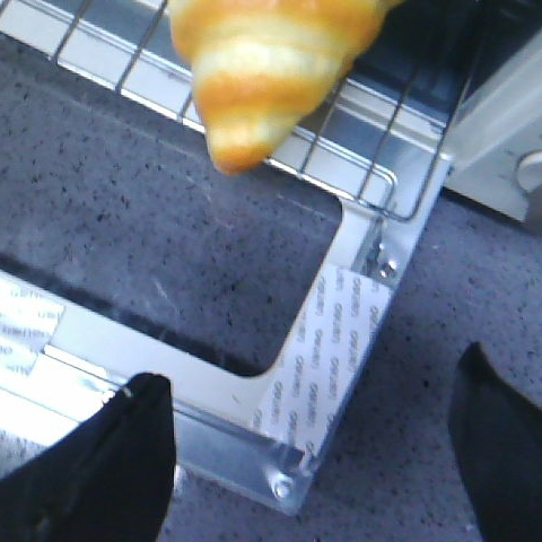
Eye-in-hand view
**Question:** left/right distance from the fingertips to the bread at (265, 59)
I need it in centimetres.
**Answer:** left by 1.3 centimetres

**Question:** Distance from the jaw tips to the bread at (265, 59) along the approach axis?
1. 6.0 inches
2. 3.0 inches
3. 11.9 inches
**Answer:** 2

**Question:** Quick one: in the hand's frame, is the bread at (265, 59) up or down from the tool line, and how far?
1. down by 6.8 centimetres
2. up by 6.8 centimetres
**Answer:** 2

